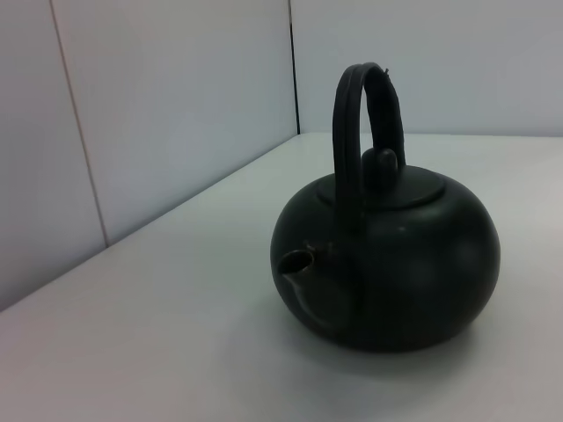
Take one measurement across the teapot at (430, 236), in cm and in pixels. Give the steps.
Actual span ≈ 11.7 cm
Edge pixels: (310, 183), (499, 267)
Span in pixels = √((499 − 310)² + (267 − 183)²) = 207 px
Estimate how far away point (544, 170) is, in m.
0.562
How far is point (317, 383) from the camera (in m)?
0.292
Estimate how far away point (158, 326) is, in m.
0.362
